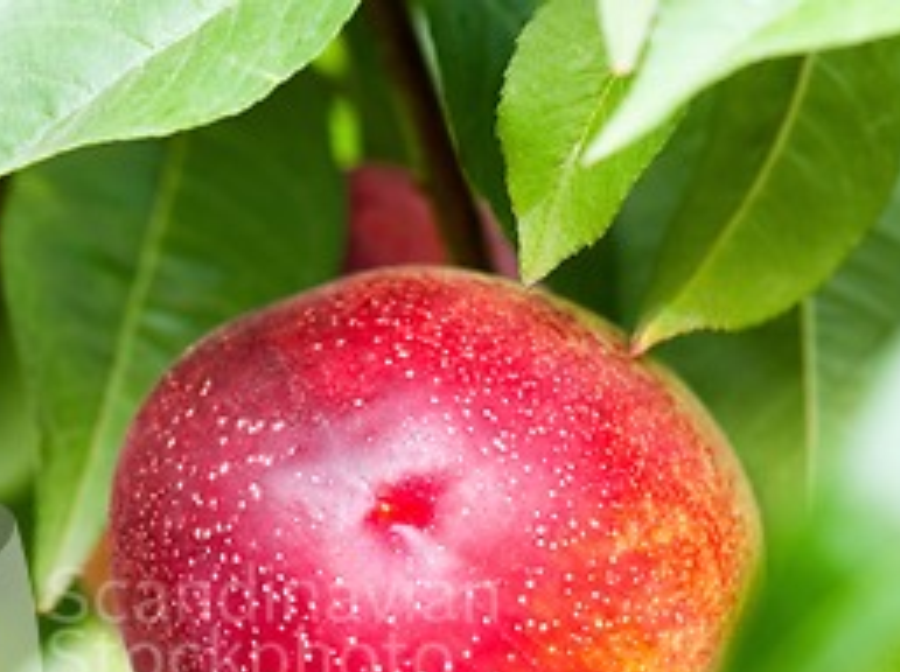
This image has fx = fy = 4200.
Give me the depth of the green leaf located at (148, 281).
Estimated at 19.5 inches.
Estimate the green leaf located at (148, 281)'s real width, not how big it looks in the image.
Approximately 1.1 inches.
